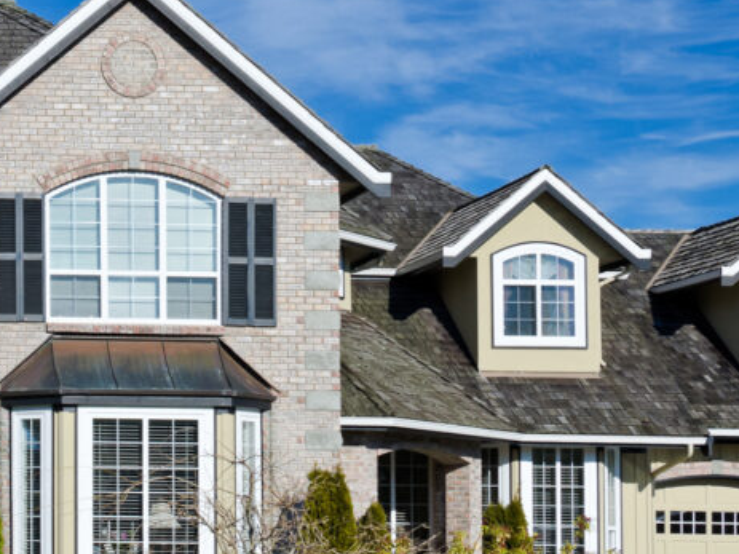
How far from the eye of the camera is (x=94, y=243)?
2197 centimetres

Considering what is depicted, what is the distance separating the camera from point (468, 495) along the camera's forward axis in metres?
25.2

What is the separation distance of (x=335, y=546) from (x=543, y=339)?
7.75m

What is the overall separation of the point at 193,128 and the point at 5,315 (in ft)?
11.0

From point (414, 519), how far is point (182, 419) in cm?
624

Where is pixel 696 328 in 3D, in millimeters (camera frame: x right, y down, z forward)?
(5463, 846, 29271)

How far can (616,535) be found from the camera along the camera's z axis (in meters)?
26.7

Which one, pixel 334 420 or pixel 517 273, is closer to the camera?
pixel 334 420

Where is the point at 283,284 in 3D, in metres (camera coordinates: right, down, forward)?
(-1.11, 0.10, 22.35)

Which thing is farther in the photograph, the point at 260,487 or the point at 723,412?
the point at 723,412

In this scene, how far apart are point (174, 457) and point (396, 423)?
3440 mm

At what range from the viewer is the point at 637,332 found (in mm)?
28798

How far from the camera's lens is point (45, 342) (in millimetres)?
21637

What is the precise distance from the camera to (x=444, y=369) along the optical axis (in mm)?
26734

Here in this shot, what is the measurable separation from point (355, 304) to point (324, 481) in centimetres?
662

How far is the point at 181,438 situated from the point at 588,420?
300 inches

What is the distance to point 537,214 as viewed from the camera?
1061 inches

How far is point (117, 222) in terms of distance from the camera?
21970 millimetres

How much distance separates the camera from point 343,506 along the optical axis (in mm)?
21097

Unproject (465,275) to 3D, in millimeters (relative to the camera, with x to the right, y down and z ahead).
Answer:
(1500, -28, 27319)

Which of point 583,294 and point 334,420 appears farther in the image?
point 583,294
